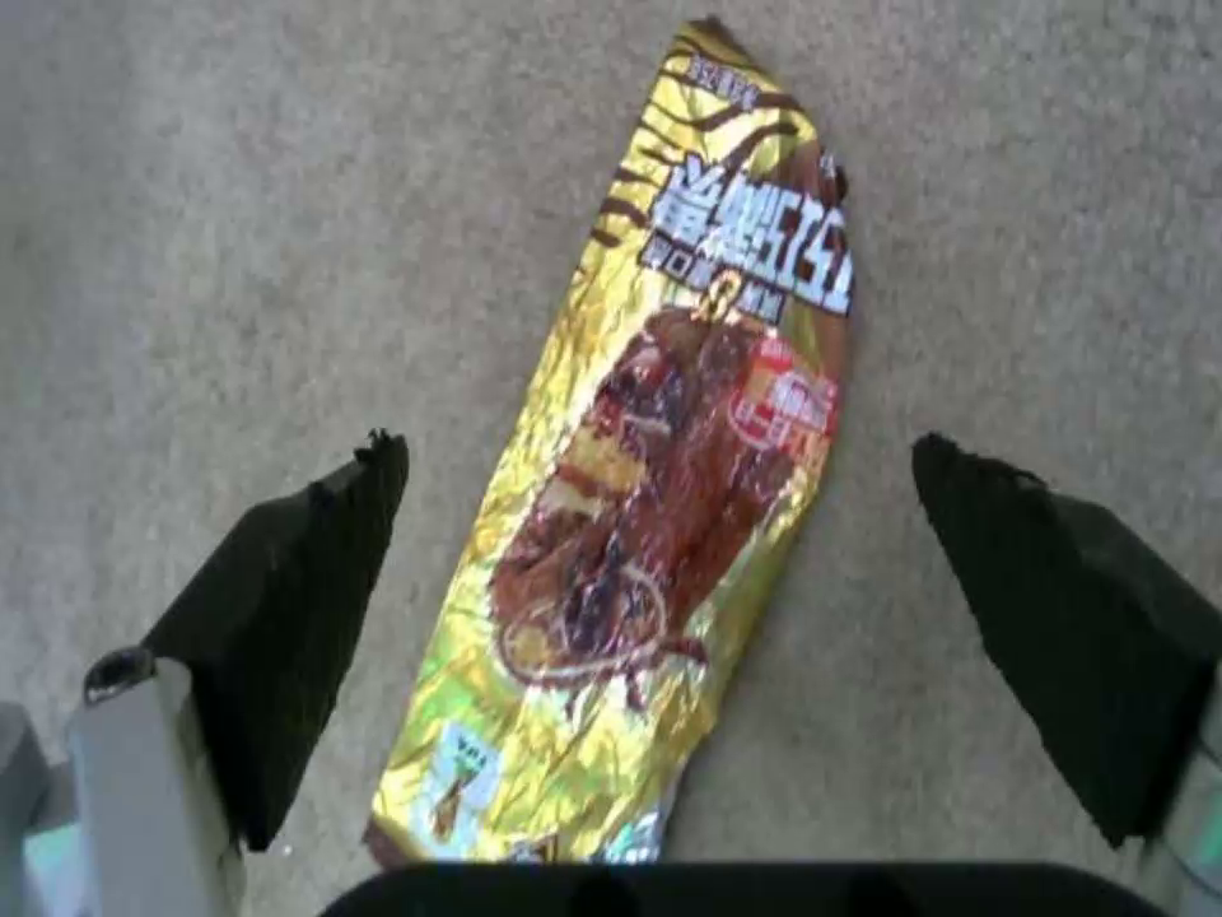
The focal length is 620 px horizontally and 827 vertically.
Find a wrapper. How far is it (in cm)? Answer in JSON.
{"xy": [663, 510], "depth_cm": 14.9}
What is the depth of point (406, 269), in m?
0.197
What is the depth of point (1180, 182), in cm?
12.5
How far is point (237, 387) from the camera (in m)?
0.224
